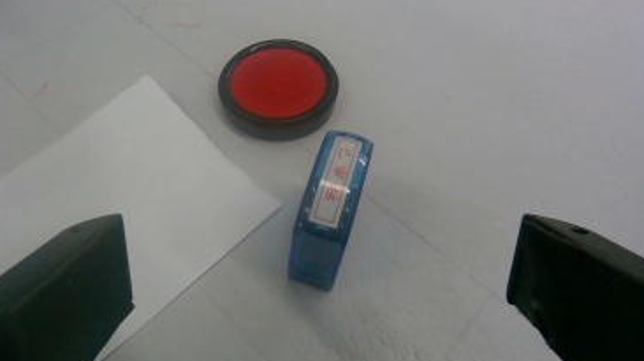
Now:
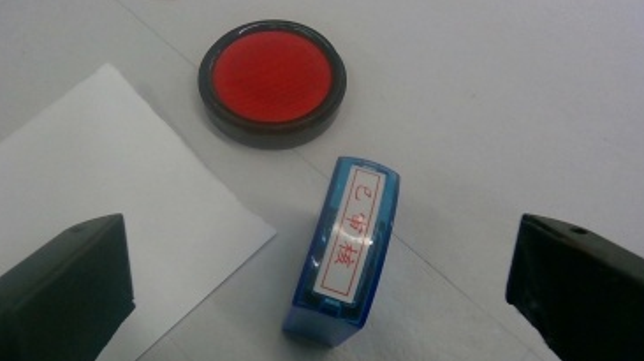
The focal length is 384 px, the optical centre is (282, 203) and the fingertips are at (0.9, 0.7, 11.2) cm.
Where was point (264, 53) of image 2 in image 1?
[272, 65]
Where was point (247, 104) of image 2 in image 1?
[257, 104]
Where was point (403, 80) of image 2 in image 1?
[387, 84]
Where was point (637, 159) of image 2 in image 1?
[584, 144]
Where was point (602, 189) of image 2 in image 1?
[554, 168]
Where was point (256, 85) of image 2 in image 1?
[265, 89]
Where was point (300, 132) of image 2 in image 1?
[300, 125]
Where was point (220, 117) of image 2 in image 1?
[236, 115]
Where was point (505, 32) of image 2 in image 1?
[473, 45]
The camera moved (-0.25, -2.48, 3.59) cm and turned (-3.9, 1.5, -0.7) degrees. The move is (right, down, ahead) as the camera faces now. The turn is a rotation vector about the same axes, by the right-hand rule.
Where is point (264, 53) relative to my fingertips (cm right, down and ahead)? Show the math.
In image 1: (272, 65)
Lens distortion: small
Without the rotation = (272, 65) rotated by (3.9, -1.5, 0.7) degrees = (263, 34)
Shift in y = 34 − 53 = -19 px
Pixels from centre = 34 − 203 = -169 px
Depth = (focal length × move down − pixels from centre × move ahead) ÷ shift = (384 × (-2.48) − (-169) × 3.59) ÷ (-19) = (-952.32 − (-606.71)) ÷ (-19) = -345.61 ÷ (-19) = 18.2 cm
Right of the camera = (x − centre x) × depth ÷ focal length = (264 − 282) × 18.2 ÷ 384 = -0.9 cm
Down from the camera = (y − centre y) × depth ÷ focal length = (53 − 203) × 18.2 ÷ 384 = -7.1 cm
Offset = (right, down, depth) − fingertips = (-0.9, -7.1, 18.2) − (0.9, 0.7, 11.2) = (-1.8, -7.8, 7.0) cm
Between the fingers? no
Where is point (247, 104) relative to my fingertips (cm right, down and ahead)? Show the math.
In image 1: (257, 104)
Lens distortion: small
Without the rotation = (257, 104) rotated by (3.9, -1.5, 0.7) degrees = (248, 75)
Shift in y = 75 − 104 = -29 px
Pixels from centre = 75 − 203 = -128 px
Depth = (focal length × move down − pixels from centre × move ahead) ÷ shift = (384 × (-2.48) − (-128) × 3.59) ÷ (-29) = (-952.32 − (-459.52)) ÷ (-29) = -492.8 ÷ (-29) = 17.0 cm
Right of the camera = (x − centre x) × depth ÷ focal length = (247 − 282) × 17.0 ÷ 384 = -1.5 cm
Down from the camera = (y − centre y) × depth ÷ focal length = (104 − 203) × 17.0 ÷ 384 = -4.4 cm
Offset = (right, down, depth) − fingertips = (-1.5, -4.4, 17.0) − (0.9, 0.7, 11.2) = (-2.4, -5.1, 5.8) cm
Between the fingers? no
